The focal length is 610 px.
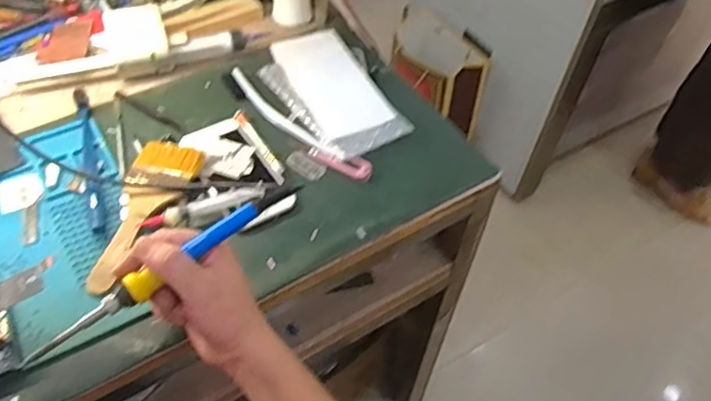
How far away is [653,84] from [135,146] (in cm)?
151.3

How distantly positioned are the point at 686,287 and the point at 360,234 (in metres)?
1.036

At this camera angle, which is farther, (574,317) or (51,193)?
(574,317)

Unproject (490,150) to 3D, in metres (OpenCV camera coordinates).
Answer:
(0.337, -0.124, 1.527)

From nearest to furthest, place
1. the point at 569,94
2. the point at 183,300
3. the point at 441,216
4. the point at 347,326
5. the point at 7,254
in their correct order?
the point at 183,300, the point at 7,254, the point at 441,216, the point at 347,326, the point at 569,94

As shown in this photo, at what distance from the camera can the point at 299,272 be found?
0.535 metres

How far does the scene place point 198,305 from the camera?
0.436 m

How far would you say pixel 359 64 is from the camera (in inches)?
27.74

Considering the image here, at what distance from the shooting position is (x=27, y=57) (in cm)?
68.3

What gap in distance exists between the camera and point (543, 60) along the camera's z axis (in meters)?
1.329

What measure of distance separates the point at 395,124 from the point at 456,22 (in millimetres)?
936

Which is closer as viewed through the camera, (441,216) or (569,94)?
(441,216)

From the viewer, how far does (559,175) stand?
164.5 centimetres

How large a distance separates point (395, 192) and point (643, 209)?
121.6 cm

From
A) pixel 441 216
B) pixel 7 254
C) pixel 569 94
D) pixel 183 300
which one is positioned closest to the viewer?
pixel 183 300

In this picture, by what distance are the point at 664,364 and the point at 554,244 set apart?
337 millimetres

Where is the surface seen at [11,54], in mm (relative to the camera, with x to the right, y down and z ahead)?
(-390, -165, 698)

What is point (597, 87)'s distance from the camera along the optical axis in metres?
1.657

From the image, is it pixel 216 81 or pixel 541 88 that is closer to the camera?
pixel 216 81

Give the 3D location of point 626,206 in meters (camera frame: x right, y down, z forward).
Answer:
(0.705, 0.015, 1.586)

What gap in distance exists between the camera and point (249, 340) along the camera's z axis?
44.6cm

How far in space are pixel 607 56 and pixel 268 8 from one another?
1135 millimetres

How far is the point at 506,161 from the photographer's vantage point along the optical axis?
1.492 metres
